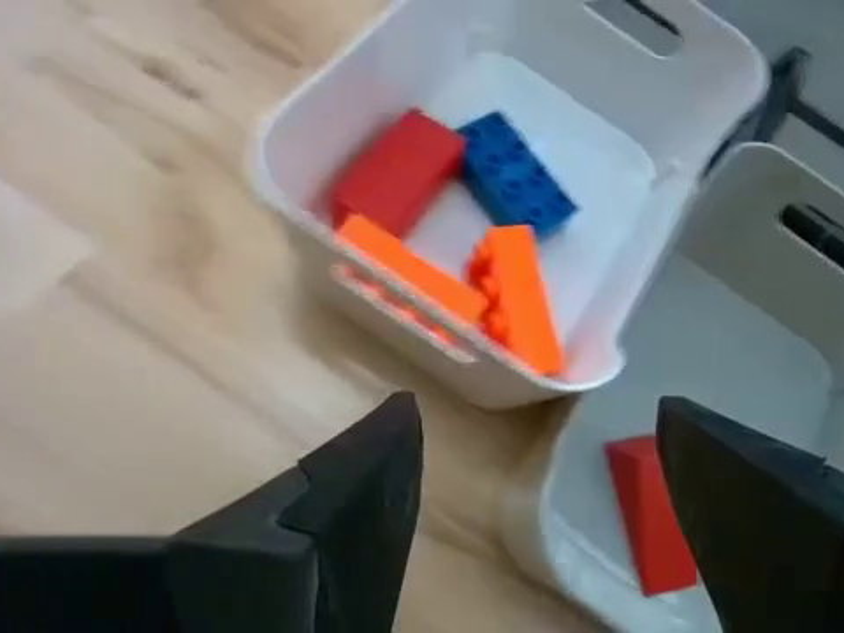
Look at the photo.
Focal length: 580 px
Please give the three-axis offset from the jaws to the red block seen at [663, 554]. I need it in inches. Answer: 2.4in right, 4.9in down, 3.9in forward
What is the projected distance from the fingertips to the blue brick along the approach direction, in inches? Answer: 7.0in
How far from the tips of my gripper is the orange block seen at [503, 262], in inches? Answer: 5.5in
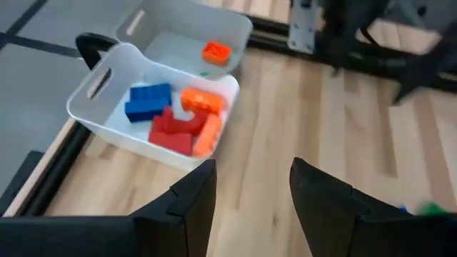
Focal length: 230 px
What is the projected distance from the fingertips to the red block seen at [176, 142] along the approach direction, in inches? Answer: 8.0in
